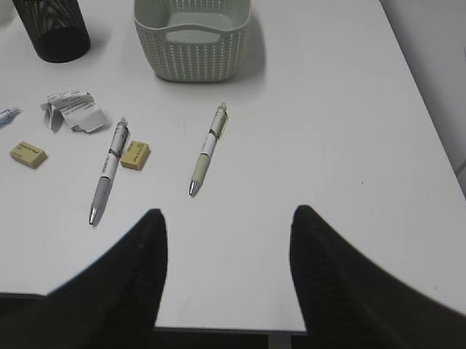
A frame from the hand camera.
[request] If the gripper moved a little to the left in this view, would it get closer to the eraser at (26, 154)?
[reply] Yes
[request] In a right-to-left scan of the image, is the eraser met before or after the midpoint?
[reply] After
